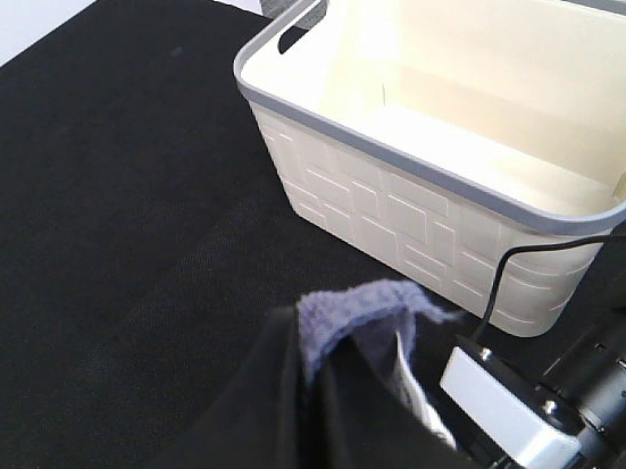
> Please tell me the depth of pixel column 195, row 292 as seen from the camera. Give it in cm.
56.4 cm.
> When you look at this picture and think about how far things are from the camera, which would you say is nearer, pixel column 533, row 261 or pixel column 532, row 155?
Pixel column 533, row 261.
> Estimate the camera's range to pixel column 31, row 82. Give it in cm.
81.7 cm.
> how far away is pixel column 529, row 290 from the camera in this shot
Give it in cm.
42.4 cm.
> How far off is pixel column 406, row 33 from whoever took this picture (cm)?
59.4 cm.
> Estimate how far from the lens pixel column 306, row 256 is. Give it in cm.
56.7 cm.
